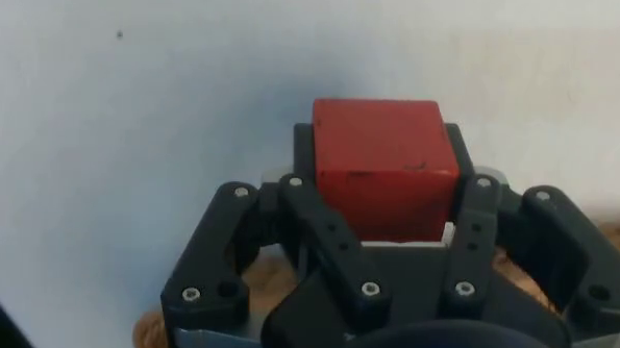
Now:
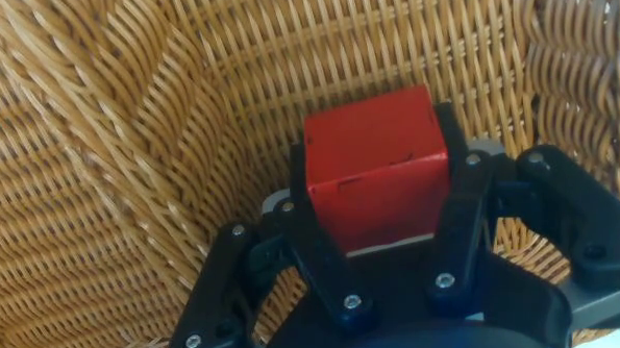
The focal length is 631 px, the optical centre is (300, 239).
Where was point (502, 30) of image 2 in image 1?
out of view
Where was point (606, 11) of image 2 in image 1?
out of view
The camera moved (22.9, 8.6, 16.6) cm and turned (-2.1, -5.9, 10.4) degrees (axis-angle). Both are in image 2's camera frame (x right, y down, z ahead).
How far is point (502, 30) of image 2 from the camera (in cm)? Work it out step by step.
In image 1: out of view, so can't triangulate
Depth ~ 26.0 cm
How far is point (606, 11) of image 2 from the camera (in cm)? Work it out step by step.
In image 1: out of view, so can't triangulate
Depth ~ 21.6 cm
